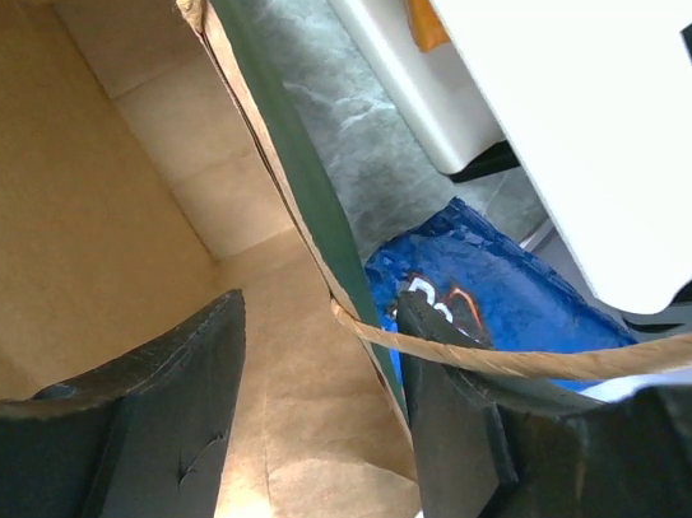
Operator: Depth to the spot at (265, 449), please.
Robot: 199 mm
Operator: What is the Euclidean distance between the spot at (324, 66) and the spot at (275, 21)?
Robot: 44 mm
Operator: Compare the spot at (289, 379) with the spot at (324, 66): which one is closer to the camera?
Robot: The spot at (289, 379)
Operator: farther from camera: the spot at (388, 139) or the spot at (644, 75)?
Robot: The spot at (388, 139)
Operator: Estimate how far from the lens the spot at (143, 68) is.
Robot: 330 mm
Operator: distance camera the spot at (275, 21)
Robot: 332 mm
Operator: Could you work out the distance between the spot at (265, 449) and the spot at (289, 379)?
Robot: 40 mm
